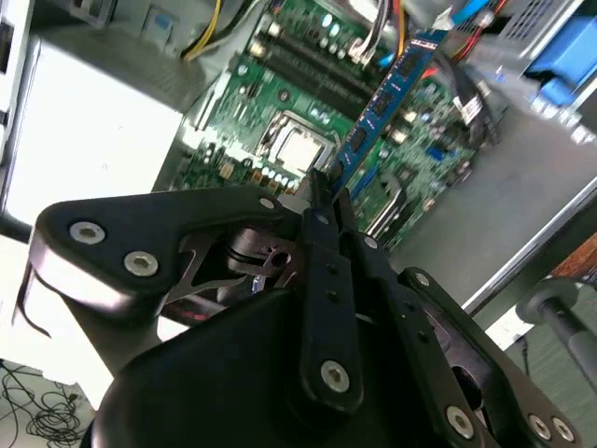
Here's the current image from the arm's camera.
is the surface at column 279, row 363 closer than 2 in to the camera No.
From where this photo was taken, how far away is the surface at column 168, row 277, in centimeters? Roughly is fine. 7 cm.
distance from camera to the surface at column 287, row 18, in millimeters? 306 mm.
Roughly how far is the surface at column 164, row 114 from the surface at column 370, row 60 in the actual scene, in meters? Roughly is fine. 0.19 m.
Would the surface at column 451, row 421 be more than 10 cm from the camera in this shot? No.
